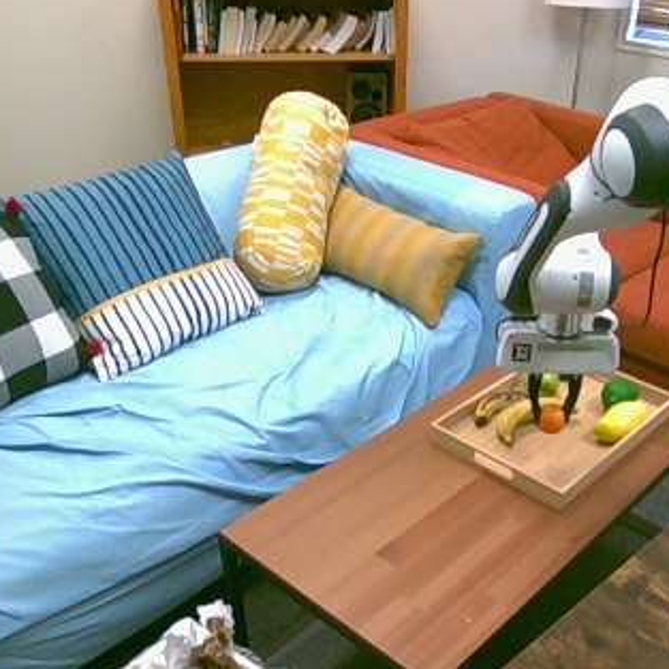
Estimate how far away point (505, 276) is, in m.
1.233
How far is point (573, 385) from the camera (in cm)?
141.9
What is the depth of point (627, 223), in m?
1.062
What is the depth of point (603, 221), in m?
1.064
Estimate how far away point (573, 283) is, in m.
1.219
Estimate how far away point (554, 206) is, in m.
1.092
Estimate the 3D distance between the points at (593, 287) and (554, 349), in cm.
18.2
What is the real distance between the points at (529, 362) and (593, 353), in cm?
10.5
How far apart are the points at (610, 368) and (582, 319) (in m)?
0.110
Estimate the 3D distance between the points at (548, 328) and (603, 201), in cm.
33.4
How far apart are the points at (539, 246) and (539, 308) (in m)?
0.121
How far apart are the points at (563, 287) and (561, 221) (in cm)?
15.0
